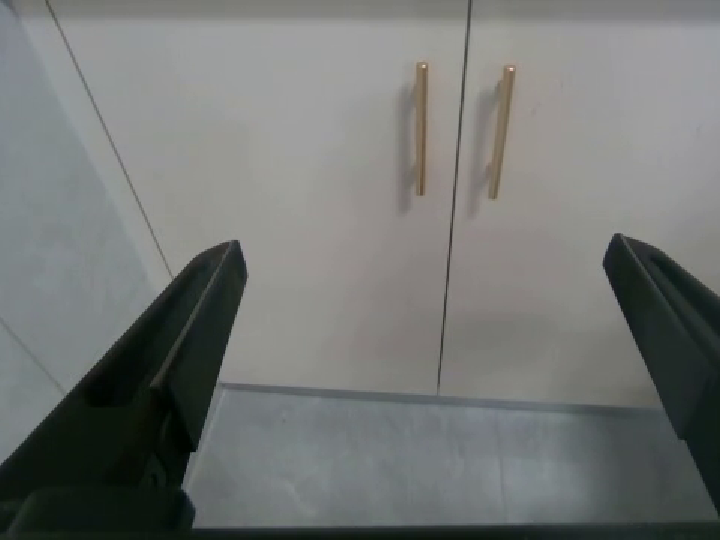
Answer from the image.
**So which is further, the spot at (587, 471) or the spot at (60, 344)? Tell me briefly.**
The spot at (587, 471) is more distant.

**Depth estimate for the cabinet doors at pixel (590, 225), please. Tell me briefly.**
About 549 mm from the camera.

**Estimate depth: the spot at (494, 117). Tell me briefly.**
Roughly 477 mm.

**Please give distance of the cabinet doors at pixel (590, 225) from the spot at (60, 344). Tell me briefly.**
Just about 617 mm.

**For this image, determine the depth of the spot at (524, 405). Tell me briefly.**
Roughly 910 mm from the viewpoint.

